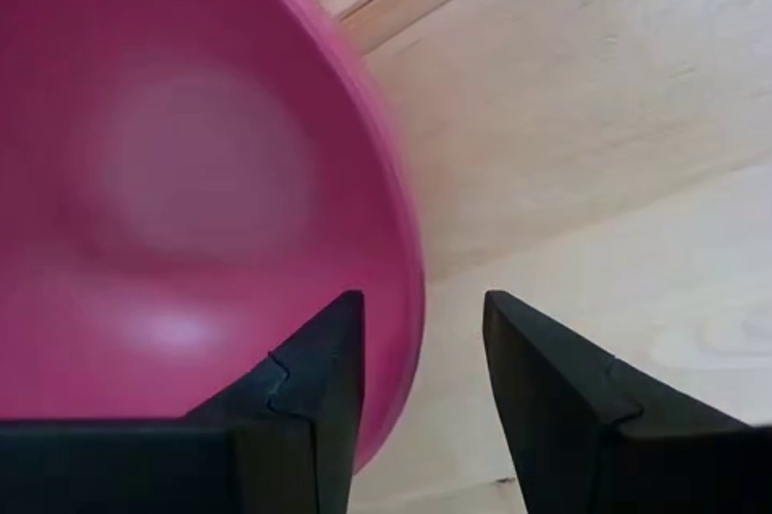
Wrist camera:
<question>How much left-right adjustment before the fingers are lined up with the glossy pink bowl at (121,189)?
[1] 4.0 inches to the right
[2] 4.0 inches to the left</question>
<answer>2</answer>
<question>Would a 4.7 inches advance of the TCP along its approach vector fall short of the glossy pink bowl at (121,189)?
[1] No
[2] Yes</question>
<answer>1</answer>
